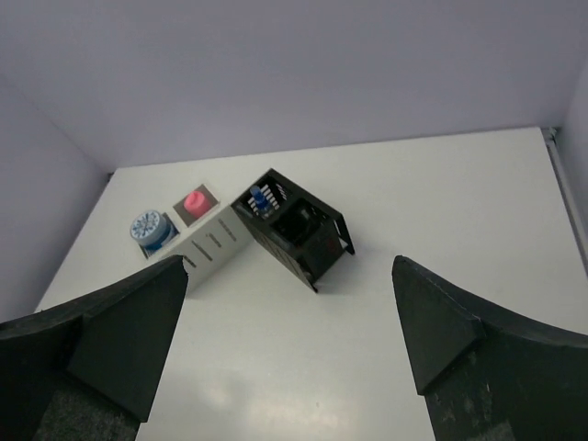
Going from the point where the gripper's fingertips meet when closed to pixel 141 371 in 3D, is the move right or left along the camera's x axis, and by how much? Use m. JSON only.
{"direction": "left", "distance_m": 0.043}

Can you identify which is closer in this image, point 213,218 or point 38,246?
point 213,218

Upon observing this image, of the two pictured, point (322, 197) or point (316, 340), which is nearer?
point (316, 340)

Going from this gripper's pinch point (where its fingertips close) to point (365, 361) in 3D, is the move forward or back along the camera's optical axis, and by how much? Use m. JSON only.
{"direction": "forward", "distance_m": 0.414}

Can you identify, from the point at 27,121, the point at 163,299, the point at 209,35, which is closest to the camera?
the point at 163,299

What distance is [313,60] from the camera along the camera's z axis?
0.686 meters

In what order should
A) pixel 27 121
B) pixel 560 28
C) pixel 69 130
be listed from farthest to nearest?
pixel 69 130, pixel 27 121, pixel 560 28

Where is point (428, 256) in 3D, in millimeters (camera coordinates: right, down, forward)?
(223, 69, 634)

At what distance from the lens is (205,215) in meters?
0.665

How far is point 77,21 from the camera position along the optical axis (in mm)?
694

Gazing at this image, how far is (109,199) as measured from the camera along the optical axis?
98.7cm

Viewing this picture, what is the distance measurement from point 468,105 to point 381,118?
0.171 metres

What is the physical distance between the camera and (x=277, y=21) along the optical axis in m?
0.635

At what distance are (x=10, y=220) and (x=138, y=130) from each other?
36.2cm

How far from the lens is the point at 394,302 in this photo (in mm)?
604

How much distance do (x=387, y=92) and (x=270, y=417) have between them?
62.5 cm

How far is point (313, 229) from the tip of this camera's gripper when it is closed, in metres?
0.477

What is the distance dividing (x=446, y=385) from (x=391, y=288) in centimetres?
54.2

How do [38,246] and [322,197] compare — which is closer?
[322,197]

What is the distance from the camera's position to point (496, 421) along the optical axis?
0.073 m

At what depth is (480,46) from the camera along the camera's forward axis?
2.019 feet

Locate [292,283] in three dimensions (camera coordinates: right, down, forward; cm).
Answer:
(-1.8, 12.3, 68.0)

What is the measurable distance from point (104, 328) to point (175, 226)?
2.003ft

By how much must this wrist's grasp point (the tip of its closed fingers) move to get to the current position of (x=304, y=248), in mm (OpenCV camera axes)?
(10, 28, 413)

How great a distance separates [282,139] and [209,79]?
21.2cm

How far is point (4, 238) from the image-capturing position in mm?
823

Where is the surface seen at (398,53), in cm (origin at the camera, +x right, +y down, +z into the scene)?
(17.4, -29.8, 65.0)
